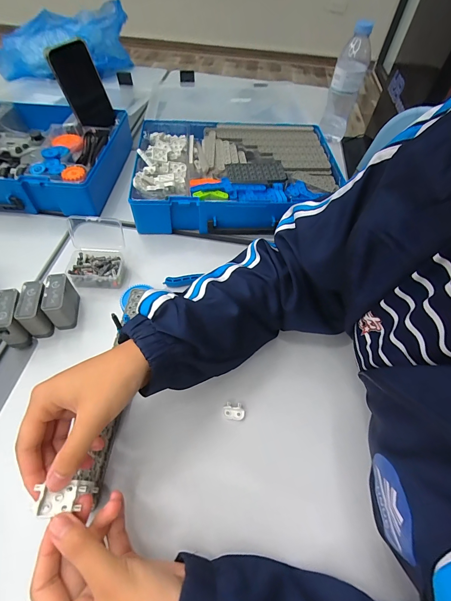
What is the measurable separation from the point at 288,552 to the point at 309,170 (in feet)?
1.756

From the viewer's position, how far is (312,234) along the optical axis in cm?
32.9

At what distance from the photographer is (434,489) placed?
187mm

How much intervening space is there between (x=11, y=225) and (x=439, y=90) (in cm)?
152.3

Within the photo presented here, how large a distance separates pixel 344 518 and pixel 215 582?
15.1 centimetres

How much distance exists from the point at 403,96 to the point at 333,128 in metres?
1.149

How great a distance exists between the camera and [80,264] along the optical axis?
0.435 m

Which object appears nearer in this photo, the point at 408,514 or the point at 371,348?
the point at 408,514

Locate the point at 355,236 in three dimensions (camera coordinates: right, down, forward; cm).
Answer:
(11.1, -5.5, 25.5)

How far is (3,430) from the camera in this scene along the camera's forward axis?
338 millimetres

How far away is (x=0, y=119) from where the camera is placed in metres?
0.579

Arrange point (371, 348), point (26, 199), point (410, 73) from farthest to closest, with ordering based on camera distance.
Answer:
point (410, 73), point (26, 199), point (371, 348)

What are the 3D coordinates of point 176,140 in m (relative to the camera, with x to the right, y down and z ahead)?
(-0.092, -0.300, 0.558)

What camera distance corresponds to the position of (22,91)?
32.66 inches

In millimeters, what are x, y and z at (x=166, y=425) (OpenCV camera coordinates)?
(-66, 140, 333)

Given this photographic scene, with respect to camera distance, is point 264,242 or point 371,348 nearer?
point 371,348

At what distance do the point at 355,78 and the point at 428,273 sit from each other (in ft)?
1.905

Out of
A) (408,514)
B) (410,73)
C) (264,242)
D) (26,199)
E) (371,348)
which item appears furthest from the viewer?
(410,73)

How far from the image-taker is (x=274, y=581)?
0.235 metres

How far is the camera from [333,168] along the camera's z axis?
534mm

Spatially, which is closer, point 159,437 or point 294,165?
point 159,437

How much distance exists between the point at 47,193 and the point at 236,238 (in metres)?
0.315

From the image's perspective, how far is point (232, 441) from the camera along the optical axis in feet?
1.086
